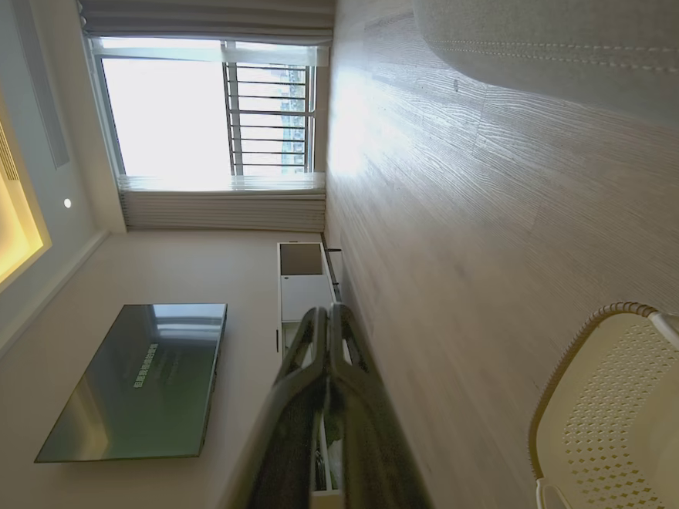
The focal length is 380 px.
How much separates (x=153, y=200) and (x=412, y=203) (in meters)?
2.895

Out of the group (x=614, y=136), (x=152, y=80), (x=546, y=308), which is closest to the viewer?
(x=614, y=136)

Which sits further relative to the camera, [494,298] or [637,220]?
[494,298]

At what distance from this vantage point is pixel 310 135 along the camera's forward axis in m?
3.506

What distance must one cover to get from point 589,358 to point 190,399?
1923 mm

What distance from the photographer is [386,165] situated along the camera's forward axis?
168.4cm

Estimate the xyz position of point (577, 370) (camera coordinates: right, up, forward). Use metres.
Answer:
(0.274, -0.134, 0.447)

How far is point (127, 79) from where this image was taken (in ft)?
10.385

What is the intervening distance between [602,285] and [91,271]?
3.487 metres

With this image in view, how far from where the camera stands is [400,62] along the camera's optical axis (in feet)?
4.792

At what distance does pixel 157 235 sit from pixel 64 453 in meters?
2.192

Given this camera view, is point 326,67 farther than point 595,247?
Yes

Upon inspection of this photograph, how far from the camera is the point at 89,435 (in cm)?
175.4

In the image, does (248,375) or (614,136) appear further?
(248,375)

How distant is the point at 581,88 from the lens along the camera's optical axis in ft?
0.680

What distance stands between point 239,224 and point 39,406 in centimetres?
210.4

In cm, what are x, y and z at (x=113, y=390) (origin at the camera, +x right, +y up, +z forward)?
(-120.2, -72.7, 197.1)

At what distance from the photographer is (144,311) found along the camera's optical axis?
2513 millimetres

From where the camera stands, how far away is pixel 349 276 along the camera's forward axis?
8.430ft

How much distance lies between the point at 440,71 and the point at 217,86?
271.7 cm

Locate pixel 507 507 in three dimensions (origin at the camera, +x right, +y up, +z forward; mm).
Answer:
(373, -563, 852)

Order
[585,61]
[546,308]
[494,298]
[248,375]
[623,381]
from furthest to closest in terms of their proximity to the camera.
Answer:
1. [248,375]
2. [494,298]
3. [546,308]
4. [623,381]
5. [585,61]

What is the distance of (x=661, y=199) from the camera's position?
1.618 ft
